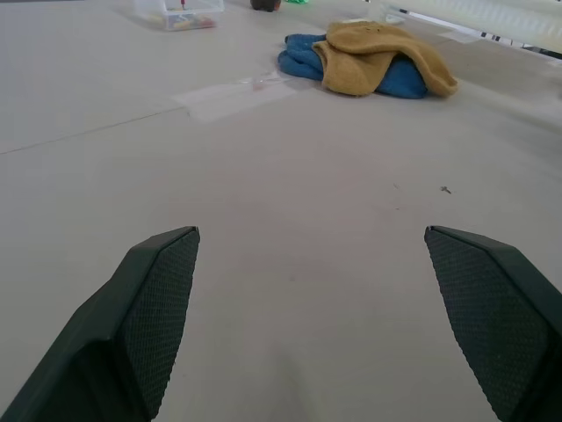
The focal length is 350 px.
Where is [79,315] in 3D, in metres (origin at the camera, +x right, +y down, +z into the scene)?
(-0.036, 0.018, 0.061)

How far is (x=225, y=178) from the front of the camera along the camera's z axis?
0.743 ft

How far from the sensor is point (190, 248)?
0.097m

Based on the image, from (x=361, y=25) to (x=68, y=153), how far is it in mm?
348

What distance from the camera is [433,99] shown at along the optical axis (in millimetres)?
371

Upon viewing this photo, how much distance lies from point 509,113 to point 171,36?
1.387 ft

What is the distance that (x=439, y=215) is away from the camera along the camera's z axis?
21.7 centimetres

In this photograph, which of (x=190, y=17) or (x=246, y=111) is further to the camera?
(x=190, y=17)

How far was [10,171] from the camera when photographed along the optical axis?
21.2cm

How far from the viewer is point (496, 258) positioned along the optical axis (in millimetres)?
71

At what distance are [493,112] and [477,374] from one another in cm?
36.5

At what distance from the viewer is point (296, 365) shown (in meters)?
0.132

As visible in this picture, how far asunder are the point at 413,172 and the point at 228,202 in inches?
5.47

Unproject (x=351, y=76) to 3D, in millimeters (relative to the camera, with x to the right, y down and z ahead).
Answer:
(71, -141, 351)

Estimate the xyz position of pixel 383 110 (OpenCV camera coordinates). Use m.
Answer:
(0.099, -0.102, 0.336)

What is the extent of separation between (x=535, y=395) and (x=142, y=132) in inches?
10.57

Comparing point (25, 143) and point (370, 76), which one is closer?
point (25, 143)

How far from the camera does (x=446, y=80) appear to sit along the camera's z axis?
37.8 cm

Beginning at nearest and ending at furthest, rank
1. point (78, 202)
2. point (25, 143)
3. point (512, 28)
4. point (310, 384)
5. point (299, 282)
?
point (310, 384) < point (299, 282) < point (78, 202) < point (25, 143) < point (512, 28)

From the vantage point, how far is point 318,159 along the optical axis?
25.5 centimetres

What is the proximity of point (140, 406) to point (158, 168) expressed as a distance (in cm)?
18.4

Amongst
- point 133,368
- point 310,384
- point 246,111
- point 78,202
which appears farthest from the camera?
point 246,111

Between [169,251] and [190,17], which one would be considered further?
[190,17]
